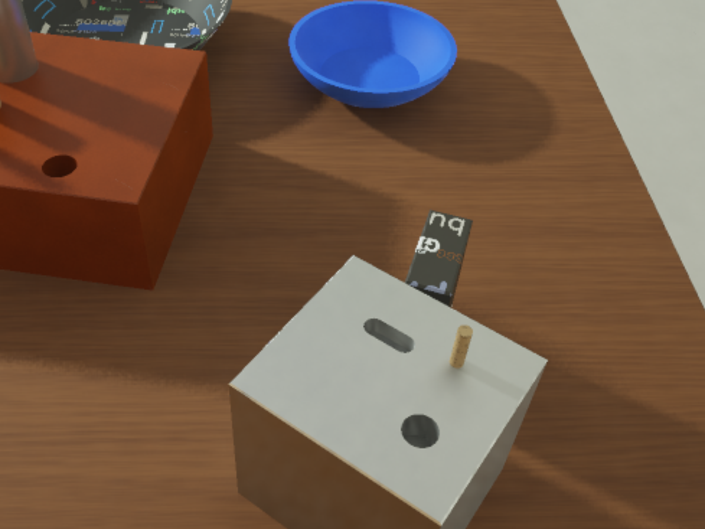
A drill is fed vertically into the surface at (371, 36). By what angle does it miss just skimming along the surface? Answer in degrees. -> 46 deg.
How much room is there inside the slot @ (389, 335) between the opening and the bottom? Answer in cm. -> 0.6 cm.
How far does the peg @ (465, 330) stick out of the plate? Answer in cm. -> 1.5 cm.
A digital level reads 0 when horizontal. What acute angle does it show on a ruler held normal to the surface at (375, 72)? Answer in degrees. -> 90 deg.
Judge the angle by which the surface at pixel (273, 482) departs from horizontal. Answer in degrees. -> 90 deg.
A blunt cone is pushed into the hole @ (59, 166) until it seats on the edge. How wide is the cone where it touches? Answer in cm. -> 1.3 cm.
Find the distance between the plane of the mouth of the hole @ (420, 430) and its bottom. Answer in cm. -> 1.1 cm.
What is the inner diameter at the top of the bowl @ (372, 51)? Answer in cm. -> 8.0 cm.
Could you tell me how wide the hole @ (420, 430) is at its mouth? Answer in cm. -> 1.0 cm.
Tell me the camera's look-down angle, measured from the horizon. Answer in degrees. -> 47 deg.
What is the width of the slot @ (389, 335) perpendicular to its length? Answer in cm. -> 0.6 cm.
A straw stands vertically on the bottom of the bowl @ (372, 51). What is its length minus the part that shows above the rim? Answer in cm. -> 1.9 cm.
